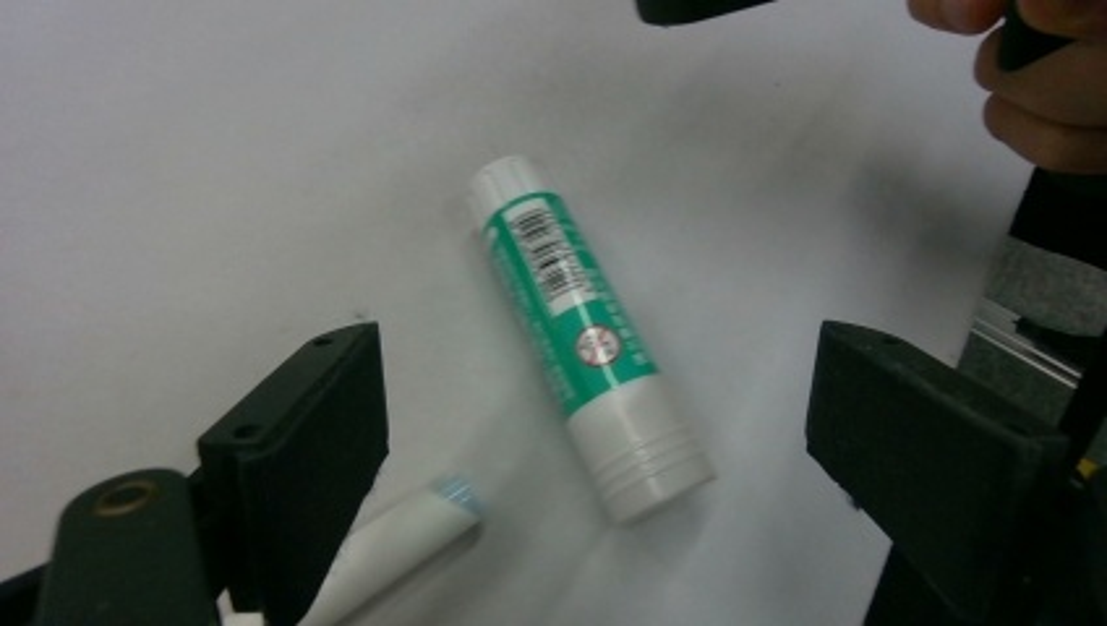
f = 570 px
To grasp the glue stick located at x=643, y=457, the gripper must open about 2cm.
